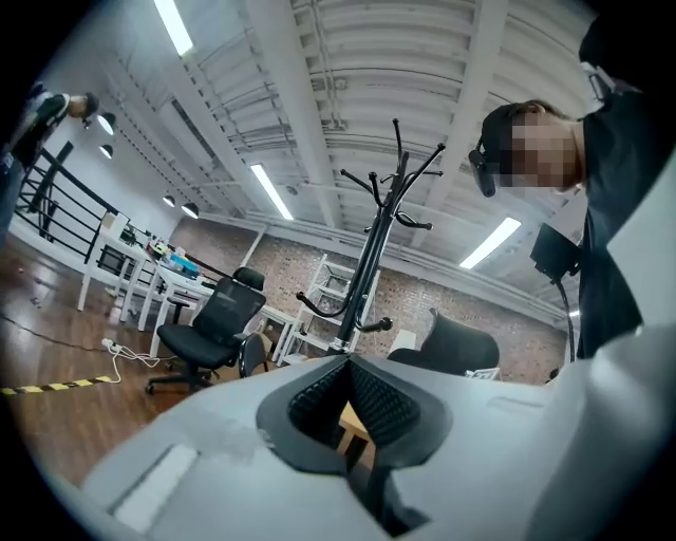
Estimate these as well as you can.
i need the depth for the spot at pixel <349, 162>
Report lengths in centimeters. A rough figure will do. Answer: 198 centimeters
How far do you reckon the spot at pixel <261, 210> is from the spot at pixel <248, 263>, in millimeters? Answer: 1362 millimeters
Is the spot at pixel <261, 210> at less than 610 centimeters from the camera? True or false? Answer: true
